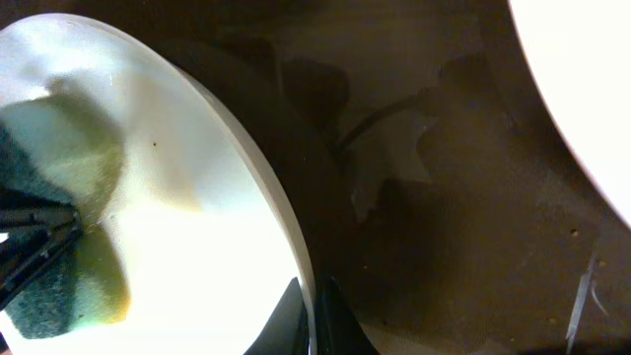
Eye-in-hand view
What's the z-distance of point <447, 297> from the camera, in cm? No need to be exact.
Roughly 9 centimetres.
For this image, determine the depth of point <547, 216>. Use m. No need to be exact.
Roughly 0.08 metres.
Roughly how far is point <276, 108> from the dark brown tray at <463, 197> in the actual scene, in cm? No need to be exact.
Roughly 6 centimetres.
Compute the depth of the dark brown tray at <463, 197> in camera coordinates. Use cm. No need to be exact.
Roughly 8 centimetres.
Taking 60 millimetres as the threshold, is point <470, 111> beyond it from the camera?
Yes.
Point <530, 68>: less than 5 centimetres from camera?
No.
